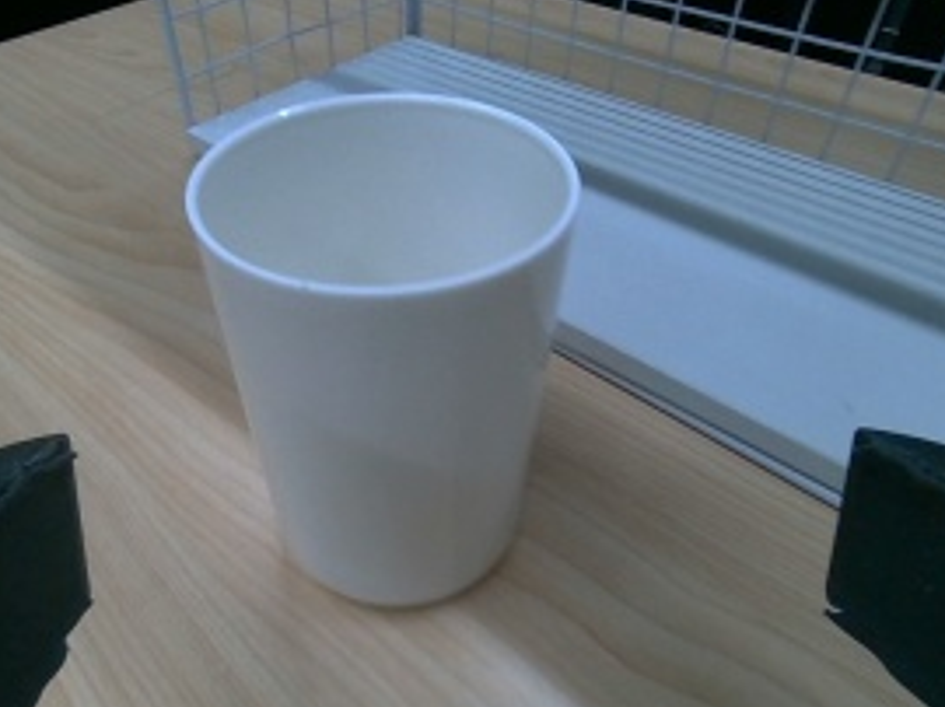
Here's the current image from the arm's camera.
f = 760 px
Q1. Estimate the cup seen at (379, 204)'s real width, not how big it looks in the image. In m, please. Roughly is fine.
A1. Something like 0.06 meters.

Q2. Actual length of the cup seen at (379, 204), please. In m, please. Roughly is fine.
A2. 0.12 meters or so.

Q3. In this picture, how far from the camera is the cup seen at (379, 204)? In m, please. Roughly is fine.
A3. The depth is 0.18 meters.

